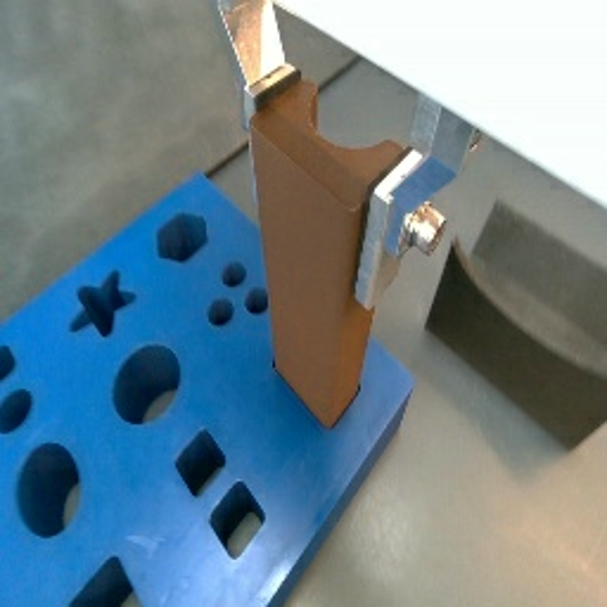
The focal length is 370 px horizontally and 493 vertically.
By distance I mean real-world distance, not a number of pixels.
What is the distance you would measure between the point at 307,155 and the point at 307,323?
0.064 meters

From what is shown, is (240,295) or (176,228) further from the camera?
(176,228)

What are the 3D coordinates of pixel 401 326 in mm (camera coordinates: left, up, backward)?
(-88, -12, -309)

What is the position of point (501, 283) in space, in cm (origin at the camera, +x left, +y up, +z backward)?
(-17.6, 1.5, -31.7)

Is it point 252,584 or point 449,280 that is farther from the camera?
point 449,280

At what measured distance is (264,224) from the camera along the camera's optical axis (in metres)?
0.156

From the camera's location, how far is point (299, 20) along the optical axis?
44.6cm

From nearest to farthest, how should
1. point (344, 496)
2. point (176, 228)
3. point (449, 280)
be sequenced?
point (344, 496) < point (449, 280) < point (176, 228)

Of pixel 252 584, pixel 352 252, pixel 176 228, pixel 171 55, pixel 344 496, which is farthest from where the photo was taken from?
pixel 171 55

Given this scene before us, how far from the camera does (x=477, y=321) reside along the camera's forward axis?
0.863 feet

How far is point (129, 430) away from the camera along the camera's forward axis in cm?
22.2

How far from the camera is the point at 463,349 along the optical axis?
287 millimetres

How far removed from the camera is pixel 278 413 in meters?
0.223

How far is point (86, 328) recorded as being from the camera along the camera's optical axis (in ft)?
0.840

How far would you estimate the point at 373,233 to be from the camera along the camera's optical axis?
11.9cm

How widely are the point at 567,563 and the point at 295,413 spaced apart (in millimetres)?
182

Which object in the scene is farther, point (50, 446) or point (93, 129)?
point (93, 129)

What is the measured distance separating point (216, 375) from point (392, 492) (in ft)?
0.429

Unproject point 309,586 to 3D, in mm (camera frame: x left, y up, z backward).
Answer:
(-8, -129, -225)

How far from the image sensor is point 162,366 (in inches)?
10.45

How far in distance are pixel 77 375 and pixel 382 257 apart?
8.32 inches

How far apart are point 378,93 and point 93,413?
16.48 inches

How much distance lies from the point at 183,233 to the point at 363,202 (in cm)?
24.7
